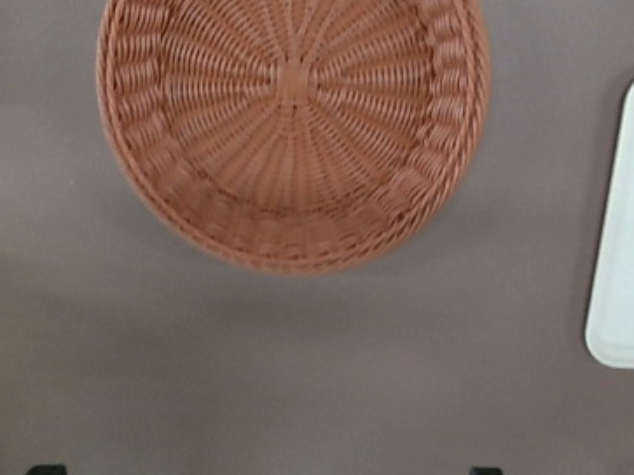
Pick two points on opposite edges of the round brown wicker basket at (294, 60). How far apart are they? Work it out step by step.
Physical size ≈ 28.8 cm
Edges: (98, 70), (488, 70)
Apparent size = 488 - 98 = 390 px
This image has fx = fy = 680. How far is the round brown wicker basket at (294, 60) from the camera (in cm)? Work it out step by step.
Distance = focal length × physical size / apparent size = 680 × 28.8 / 390 = 50.2 cm
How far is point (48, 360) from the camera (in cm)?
64.4
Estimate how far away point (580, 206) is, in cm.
57.9
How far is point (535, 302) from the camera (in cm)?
60.8
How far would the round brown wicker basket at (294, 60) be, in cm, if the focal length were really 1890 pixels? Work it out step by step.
Distance = focal length × physical size / apparent size = 1890 × 28.8 / 390 = 139.6 cm
